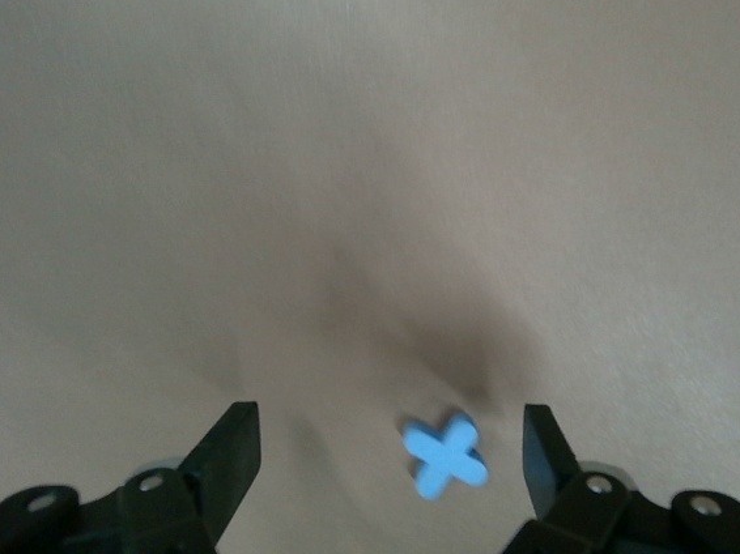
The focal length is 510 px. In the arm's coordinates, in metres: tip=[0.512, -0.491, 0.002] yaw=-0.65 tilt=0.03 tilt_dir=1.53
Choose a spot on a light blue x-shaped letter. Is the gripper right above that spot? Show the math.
Light blue x-shaped letter: pixel (445, 456)
Spot straight below the gripper: (392, 426)
Gap right in the picture ≈ 0.017 m
Gap up in the picture ≈ -0.007 m
Picture right, in the arm's axes = (cos(yaw), sin(yaw)) = (cos(-0.65), sin(-0.65)) = (0.796, -0.605)
Picture up, in the arm's axes = (-sin(yaw), cos(yaw)) = (0.605, 0.796)
Move = gap right · picture right + gap up · picture up = 0.017 · (0.796, -0.605) + (-0.007) · (0.605, 0.796) = (0.009, -0.016) m
Goal = tip + move = (0.512, -0.491) + (0.009, -0.016) = (0.521, -0.507) m
Length of the move = √(0.009² + (-0.016)²) = 0.018 m
Lined up (within 0.02 m)? 0.018 < 0.02, so yes
